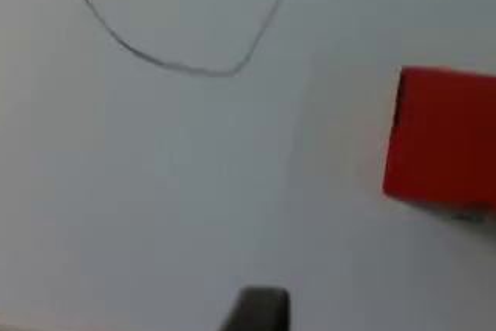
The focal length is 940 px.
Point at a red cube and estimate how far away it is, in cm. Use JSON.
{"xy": [462, 124], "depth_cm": 32.1}
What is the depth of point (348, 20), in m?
0.395
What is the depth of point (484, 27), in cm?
38.2
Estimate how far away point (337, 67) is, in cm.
39.3
